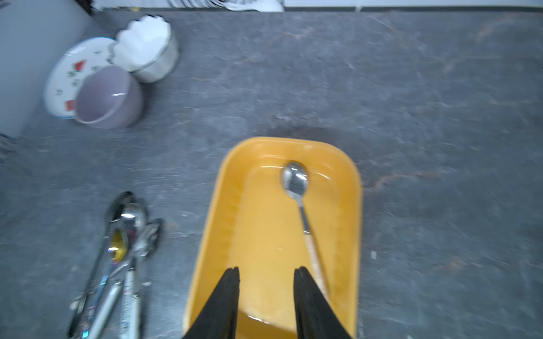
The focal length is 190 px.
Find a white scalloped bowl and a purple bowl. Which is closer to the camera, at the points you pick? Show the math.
White scalloped bowl: pixel (146, 53), depth ≈ 42.5 cm
Purple bowl: pixel (110, 98), depth ≈ 37.6 cm
Comparison: 37.6 < 42.5
Closer: purple bowl
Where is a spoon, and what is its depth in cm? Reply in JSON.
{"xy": [295, 180], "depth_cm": 26.5}
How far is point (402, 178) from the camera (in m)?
0.26
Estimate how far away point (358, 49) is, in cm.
32.8
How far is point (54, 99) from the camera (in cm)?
43.9
